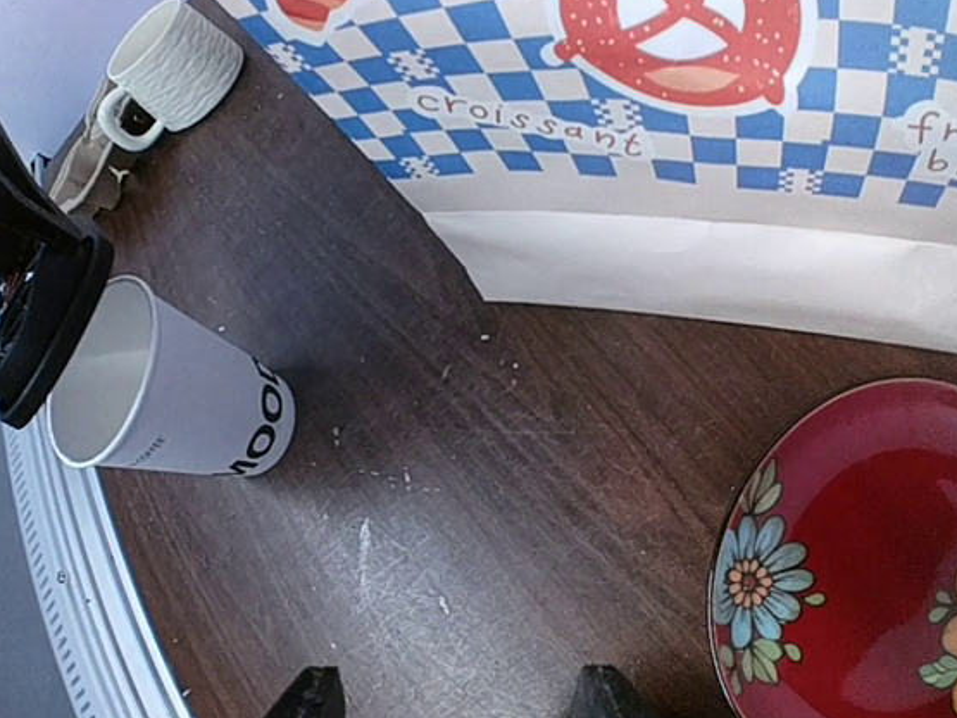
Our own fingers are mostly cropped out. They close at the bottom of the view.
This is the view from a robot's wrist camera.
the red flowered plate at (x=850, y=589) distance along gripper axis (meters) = 0.07
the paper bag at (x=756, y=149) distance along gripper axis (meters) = 0.07
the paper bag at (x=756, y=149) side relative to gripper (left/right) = right
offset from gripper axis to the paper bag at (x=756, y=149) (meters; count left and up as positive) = (-0.07, 0.09)
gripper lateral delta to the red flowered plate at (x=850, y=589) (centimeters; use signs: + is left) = -15
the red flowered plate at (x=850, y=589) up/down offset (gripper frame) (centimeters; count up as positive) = -5
